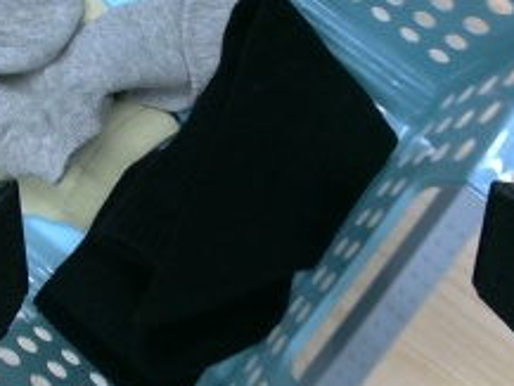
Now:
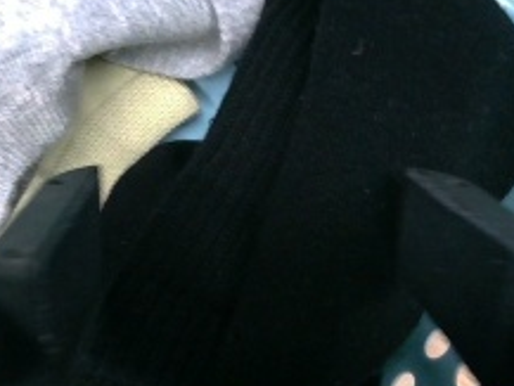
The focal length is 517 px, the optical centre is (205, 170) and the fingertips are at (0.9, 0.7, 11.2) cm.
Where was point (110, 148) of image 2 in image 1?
[124, 150]
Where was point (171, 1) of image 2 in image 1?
[165, 64]
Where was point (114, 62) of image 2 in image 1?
[130, 100]
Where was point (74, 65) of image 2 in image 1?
[107, 95]
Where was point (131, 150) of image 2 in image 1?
[137, 152]
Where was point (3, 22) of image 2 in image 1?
[68, 71]
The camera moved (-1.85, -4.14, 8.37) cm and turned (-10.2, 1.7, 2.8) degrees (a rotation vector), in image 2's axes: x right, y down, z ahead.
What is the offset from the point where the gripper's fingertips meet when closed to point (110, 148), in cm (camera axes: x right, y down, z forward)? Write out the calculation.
Same point in image 1: (124, 150)
Lens distortion: small
Corrected for the turn = (124, 150) rotated by (10.2, -1.7, -2.8) degrees = (103, 60)
Disparity in y = 60 − 148 = -88 px
Pixels from centre = 60 − 170 = -110 px
Depth = (focal length × move down − pixels from centre × move ahead) / disparity = (517 × (-4.14) − (-110) × 8.37) / (-88) = (-2140.38 − (-920.7)) / (-88) = -1219.68 / (-88) = 13.9 cm
Right of the camera = (x − centre x) × depth / focal length = (110 − 205) × 13.9 / 517 = -2.6 cm
Down from the camera = (y − centre y) × depth / focal length = (148 − 170) × 13.9 / 517 = -0.6 cm
From the fingertips = (right, down, depth) − fingertips = (-2.6, -0.6, 13.9) − (0.9, 0.7, 11.2) = (-3.5, -1.3, 2.7) cm
Is that point where the fingertips would close? no
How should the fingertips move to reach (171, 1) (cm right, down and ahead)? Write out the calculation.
Same point in image 1: (165, 64)
Lens distortion: small
Corrected for the turn = (165, 64) rotated by (10.2, -1.7, -2.8) degrees = (139, -34)
Disparity in y = -34 − 1 = -35 px
Pixels from centre = -34 − 170 = -204 px
Depth = (focal length × move down − pixels from centre × move ahead) / disparity = (517 × (-4.14) − (-204) × 8.37) / (-35) = (-2140.38 − (-1707.48)) / (-35) = -432.9 / (-35) = 12.4 cm
Right of the camera = (x − centre x) × depth / focal length = (171 − 205) × 12.4 / 517 = -0.8 cm
Down from the camera = (y − centre y) × depth / focal length = (1 − 170) × 12.4 / 517 = -4.1 cm
From the fingertips = (right, down, depth) − fingertips = (-0.8, -4.1, 12.4) − (0.9, 0.7, 11.2) = (-1.7, -4.8, 1.2) cm
Is that point where the fingertips would close? no
